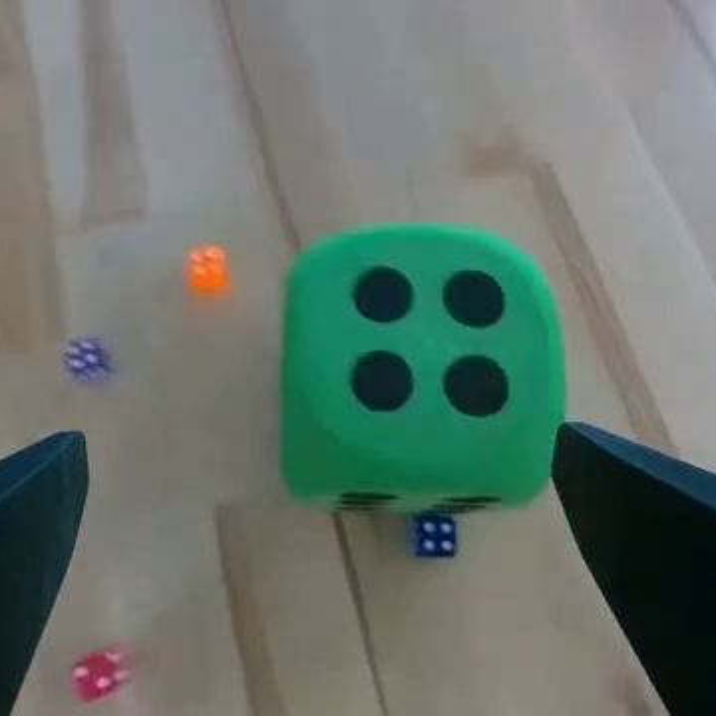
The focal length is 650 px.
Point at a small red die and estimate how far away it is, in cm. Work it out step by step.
Position in the image: (100, 673)
Endpoints: (73, 682), (124, 665)
Size in the image = √((124 − 73)² + (682 − 665)²) = 54 px
Real size ≈ 1.7 cm
Distance from the camera = focal length × real size / size in the image = 650 × 1.7 / 54 = 20.5 cm
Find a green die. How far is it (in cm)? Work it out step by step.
Position in the image: (422, 331)
Endpoints: (283, 368), (563, 368)
Size in the image = 563 − 283 = 280 px
Real size ≈ 7.6 cm
Distance from the camera = focal length × real size / size in the image = 650 × 7.6 / 280 = 17.6 cm
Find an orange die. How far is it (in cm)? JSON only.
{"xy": [205, 265], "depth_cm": 26.3}
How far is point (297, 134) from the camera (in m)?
0.30
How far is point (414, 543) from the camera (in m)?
0.23
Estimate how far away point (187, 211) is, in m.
0.29
